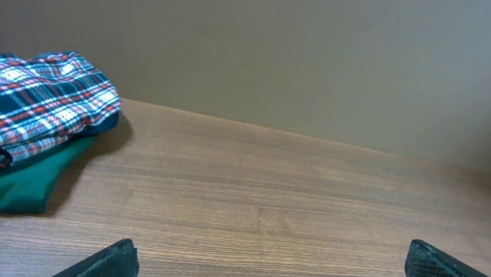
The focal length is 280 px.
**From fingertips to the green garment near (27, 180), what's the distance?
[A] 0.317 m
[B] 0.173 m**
A

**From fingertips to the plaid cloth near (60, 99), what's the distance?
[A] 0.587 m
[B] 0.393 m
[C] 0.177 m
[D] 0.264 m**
B

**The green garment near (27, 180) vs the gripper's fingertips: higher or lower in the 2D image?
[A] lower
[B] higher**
B

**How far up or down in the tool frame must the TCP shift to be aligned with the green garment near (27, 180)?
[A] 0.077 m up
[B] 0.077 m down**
B

